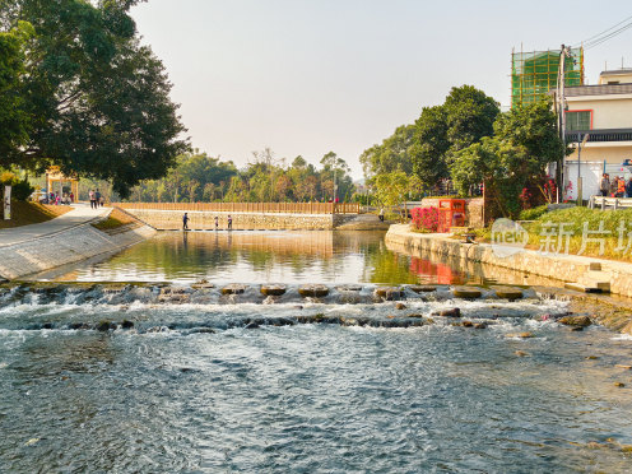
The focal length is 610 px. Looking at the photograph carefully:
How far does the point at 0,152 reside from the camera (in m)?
33.6

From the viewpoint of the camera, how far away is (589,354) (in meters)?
12.5

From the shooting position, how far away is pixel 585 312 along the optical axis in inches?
637

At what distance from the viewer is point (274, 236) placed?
50825 millimetres

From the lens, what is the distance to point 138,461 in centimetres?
723

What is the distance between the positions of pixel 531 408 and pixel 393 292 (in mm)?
8567

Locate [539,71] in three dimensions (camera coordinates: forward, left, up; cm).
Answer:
(5864, -2068, 1536)

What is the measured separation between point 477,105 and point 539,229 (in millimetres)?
27040

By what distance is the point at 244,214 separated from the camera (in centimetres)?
7600

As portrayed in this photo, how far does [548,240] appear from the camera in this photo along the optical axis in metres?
24.9

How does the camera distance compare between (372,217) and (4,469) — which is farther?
(372,217)

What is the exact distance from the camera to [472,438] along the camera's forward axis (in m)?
8.25

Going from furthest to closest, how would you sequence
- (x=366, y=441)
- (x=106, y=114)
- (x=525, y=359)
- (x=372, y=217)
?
(x=372, y=217), (x=106, y=114), (x=525, y=359), (x=366, y=441)

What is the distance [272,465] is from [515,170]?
91.3 feet

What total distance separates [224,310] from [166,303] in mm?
1901

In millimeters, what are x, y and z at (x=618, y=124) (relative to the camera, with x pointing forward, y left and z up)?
(41839, -19771, 7405)

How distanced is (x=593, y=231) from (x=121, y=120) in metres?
26.6

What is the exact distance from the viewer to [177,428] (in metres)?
8.29

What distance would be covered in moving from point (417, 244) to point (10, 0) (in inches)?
1072

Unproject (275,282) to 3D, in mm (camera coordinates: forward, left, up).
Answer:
(20661, 1382, -1542)

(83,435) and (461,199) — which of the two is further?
(461,199)

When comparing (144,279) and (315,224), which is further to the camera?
(315,224)

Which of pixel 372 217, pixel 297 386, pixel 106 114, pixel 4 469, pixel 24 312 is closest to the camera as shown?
pixel 4 469
